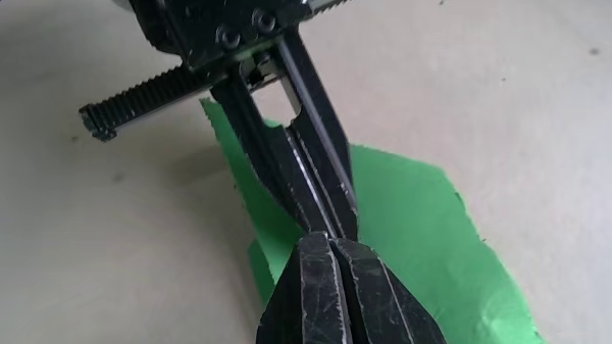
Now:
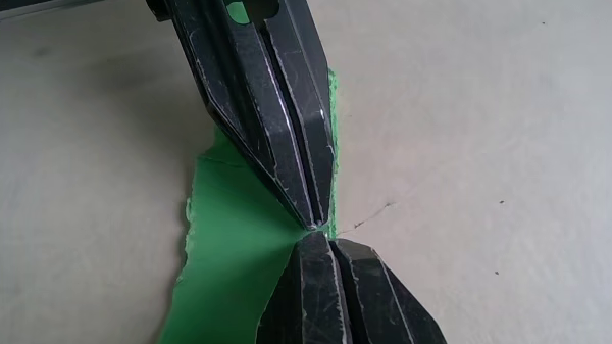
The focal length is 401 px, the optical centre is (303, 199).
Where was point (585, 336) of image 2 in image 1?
[566, 324]
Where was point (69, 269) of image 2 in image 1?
[176, 322]
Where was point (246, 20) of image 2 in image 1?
[276, 124]
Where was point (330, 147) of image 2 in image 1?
[347, 210]
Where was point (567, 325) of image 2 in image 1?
[551, 317]
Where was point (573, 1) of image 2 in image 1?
[532, 46]
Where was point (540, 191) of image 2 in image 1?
[519, 212]
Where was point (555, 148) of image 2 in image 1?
[528, 175]
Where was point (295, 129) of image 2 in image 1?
[319, 202]
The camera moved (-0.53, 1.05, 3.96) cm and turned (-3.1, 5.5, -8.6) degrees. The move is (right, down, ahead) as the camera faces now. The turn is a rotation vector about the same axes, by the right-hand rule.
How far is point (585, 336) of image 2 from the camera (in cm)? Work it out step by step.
Same point in image 1: (566, 324)
Lens distortion: small
With the camera's turn undone = (566, 324) rotated by (3.1, -5.5, 8.6) degrees = (492, 327)
Disparity in x = 492 - 585 = -93 px
Pixels from centre = 492 - 303 = 189 px
Depth = (focal length * move right - pixels from centre * move ahead) / disparity = (401 * (-0.53) - 189 * 3.96) / (-93) = (-212.53 - 748.44) / (-93) = -960.97 / (-93) = 10.3 cm
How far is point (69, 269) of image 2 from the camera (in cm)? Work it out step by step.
Same point in image 1: (176, 322)
Lens distortion: small
With the camera's turn undone = (176, 322) rotated by (3.1, -5.5, 8.6) degrees = (118, 279)
Disparity in x = 118 - 69 = 49 px
Pixels from centre = 118 - 303 = -185 px
Depth = (focal length * move right - pixels from centre * move ahead) / disparity = (401 * (-0.53) - (-185) * 3.96) / 49 = (-212.53 - (-732.6)) / 49 = 520.07 / 49 = 10.6 cm
